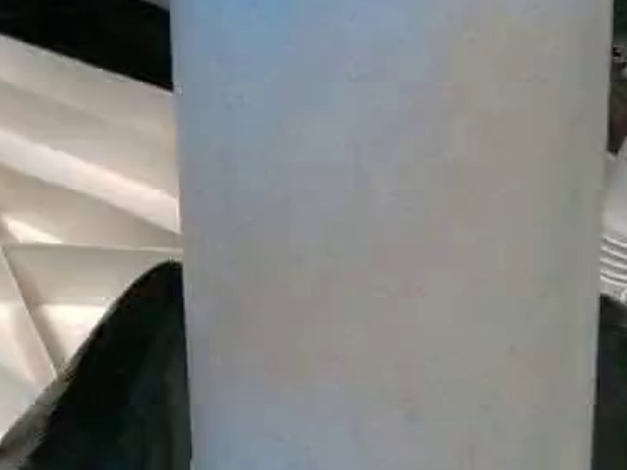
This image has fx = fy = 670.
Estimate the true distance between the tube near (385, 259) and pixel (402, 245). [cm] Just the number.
0.2

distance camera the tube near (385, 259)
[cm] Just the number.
6.6

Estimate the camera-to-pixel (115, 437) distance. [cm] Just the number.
6.5

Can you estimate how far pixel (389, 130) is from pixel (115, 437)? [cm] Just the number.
4.0

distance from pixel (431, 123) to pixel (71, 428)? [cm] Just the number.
4.6

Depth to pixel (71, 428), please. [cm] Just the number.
6.5

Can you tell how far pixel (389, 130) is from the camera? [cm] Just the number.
6.4

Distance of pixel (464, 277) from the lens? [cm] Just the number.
6.7

